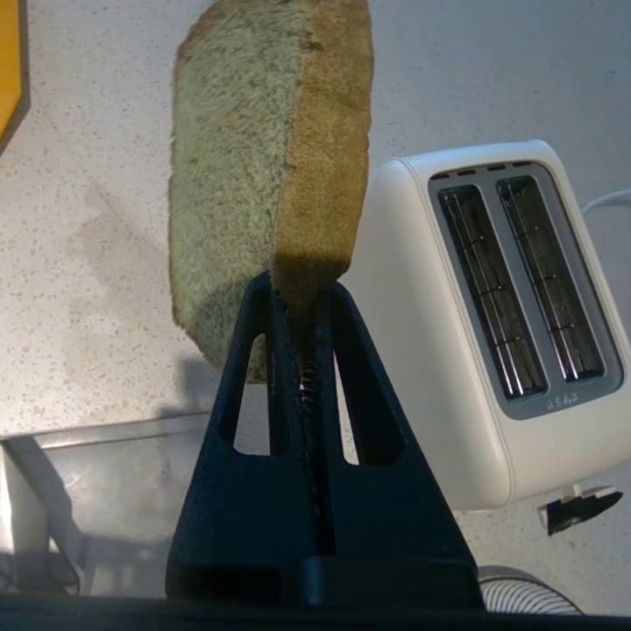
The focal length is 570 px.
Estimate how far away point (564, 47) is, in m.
0.608
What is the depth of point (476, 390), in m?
0.306
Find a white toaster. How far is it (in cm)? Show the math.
Position in the image: (477, 283)
Edge pixels: (426, 153), (552, 489)
Apparent size = √((552 − 426)² + (489 − 153)²) = 359 px
Actual size ≈ 20.1 cm
Depth = focal length × actual size ÷ apparent size = 570 × 20.1 ÷ 359 = 31.9 cm
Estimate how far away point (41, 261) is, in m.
0.434
